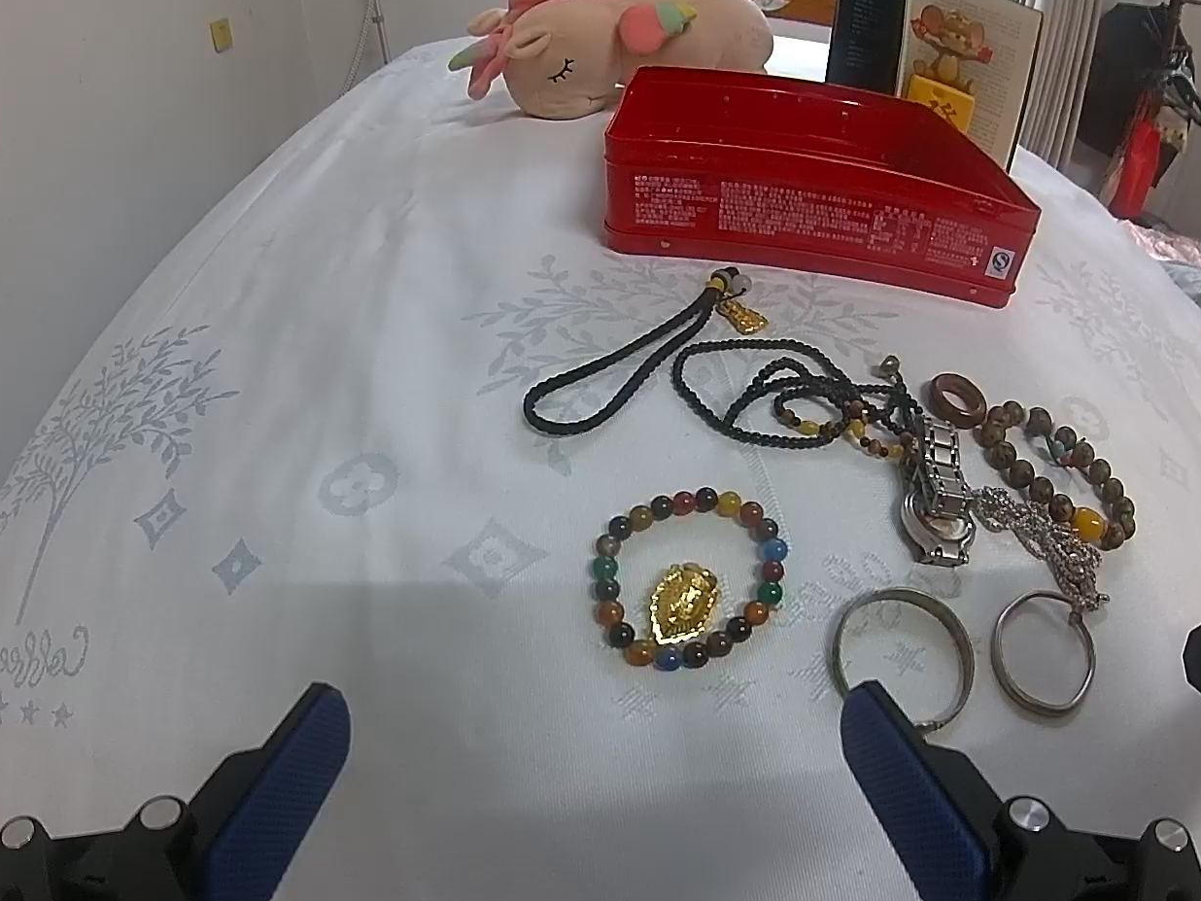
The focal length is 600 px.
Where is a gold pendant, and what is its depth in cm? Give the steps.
Position in the image: (687, 591)
Opposite edges: (679, 565), (690, 639)
Size in pixels = sqrt((690 - 679)^2 + (639 - 565)^2) = 75 px
Real size ≈ 2.3 cm
Distance from the camera = focal length * real size / size in pixels = 600 * 2.3 / 75 = 18.4 cm
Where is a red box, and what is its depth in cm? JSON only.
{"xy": [725, 165], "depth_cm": 25.1}
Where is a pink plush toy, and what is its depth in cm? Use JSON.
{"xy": [568, 38], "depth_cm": 38.5}
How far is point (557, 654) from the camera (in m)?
0.174
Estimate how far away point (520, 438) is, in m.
0.225
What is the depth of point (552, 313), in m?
0.269
